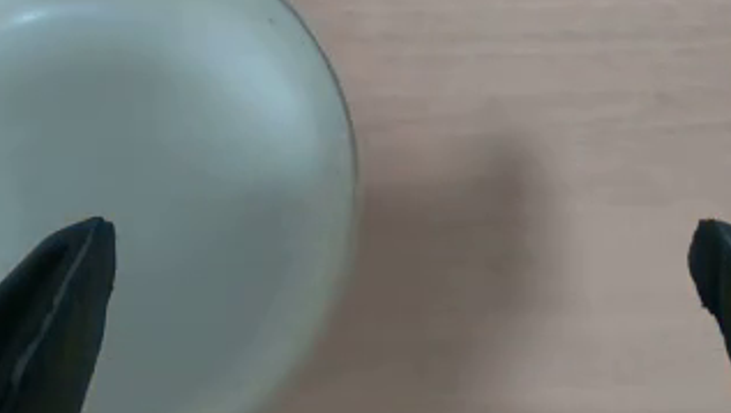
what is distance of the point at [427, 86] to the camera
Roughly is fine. 197 millimeters, roughly.
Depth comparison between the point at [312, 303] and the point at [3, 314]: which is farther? The point at [312, 303], I'd say.
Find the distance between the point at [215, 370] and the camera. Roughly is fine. It's roughly 167 millimeters from the lens.
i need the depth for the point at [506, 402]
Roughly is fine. The camera is 165 millimeters from the point at [506, 402].
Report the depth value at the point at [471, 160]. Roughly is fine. Around 189 millimeters.
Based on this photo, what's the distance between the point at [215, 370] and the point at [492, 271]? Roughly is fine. About 67 millimeters apart.
